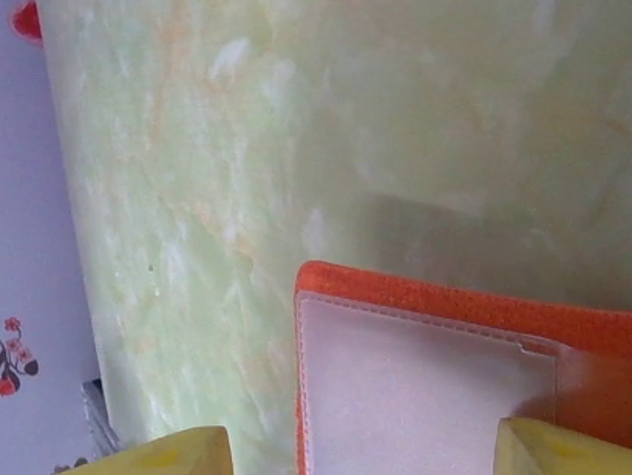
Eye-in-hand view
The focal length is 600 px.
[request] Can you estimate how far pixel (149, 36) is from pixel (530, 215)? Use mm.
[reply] The actual distance between pixel (530, 215) and pixel (149, 36) is close to 185 millimetres.
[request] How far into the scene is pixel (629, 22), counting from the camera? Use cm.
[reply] Relative to the camera, pixel (629, 22) sits at a depth of 7 centimetres.
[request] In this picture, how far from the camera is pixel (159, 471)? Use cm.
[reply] Looking through the camera, pixel (159, 471) is about 8 centimetres away.
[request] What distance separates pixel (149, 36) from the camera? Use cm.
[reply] Relative to the camera, pixel (149, 36) sits at a depth of 23 centimetres.
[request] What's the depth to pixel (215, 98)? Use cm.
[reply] In camera coordinates, pixel (215, 98) has a depth of 19 centimetres.
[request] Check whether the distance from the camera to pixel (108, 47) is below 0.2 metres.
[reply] No
